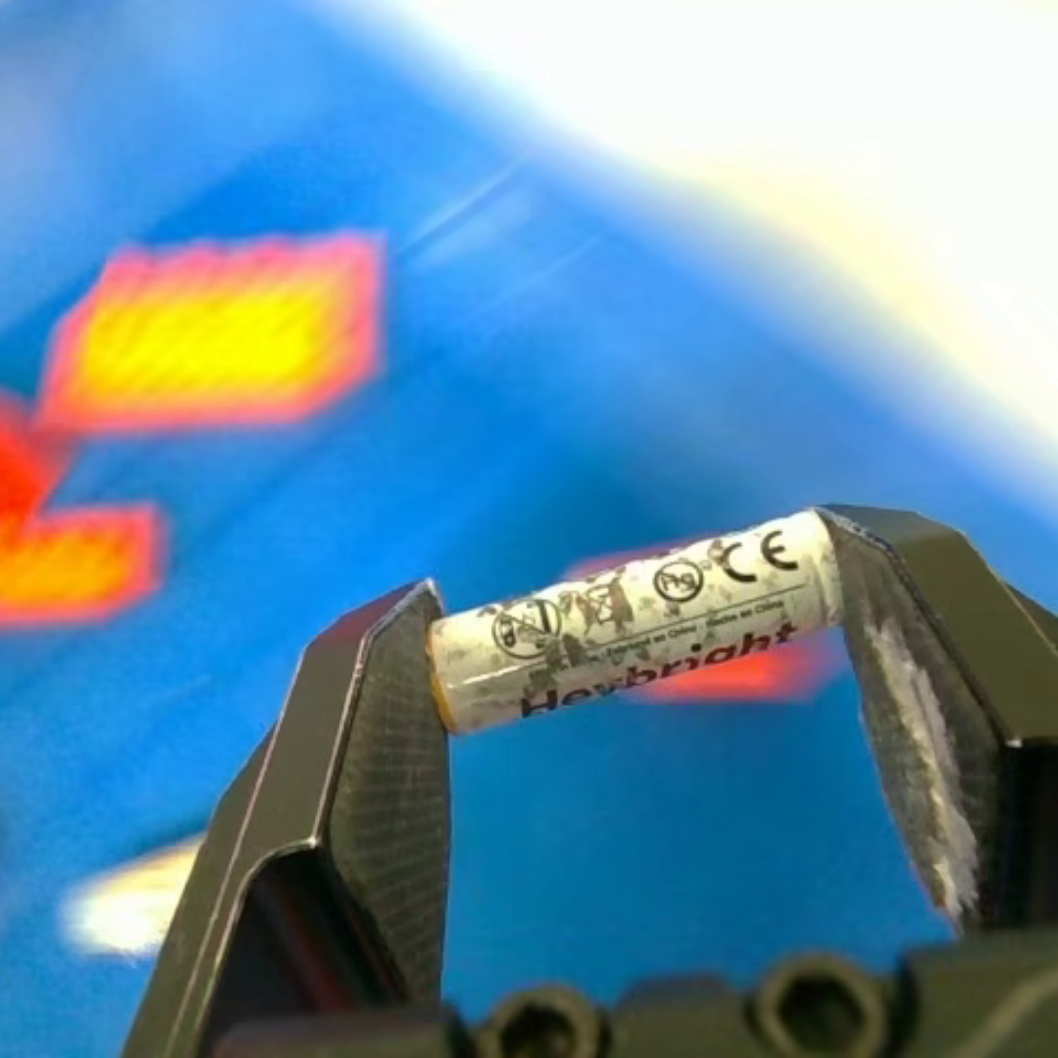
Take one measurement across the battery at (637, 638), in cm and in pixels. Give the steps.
Real size ≈ 1.3 cm
Opposite edges: (618, 567), (650, 682)
Apparent size = √((650 − 618)² + (682 − 567)²) = 119 px
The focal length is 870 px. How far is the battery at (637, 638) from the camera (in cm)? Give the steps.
Distance from the camera = focal length × real size ÷ apparent size = 870 × 1.3 ÷ 119 = 9.5 cm
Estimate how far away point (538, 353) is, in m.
0.19
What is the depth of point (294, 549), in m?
0.18
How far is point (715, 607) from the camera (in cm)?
9.3
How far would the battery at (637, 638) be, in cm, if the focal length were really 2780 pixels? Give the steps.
Distance from the camera = focal length × real size ÷ apparent size = 2780 × 1.3 ÷ 119 = 30.4 cm
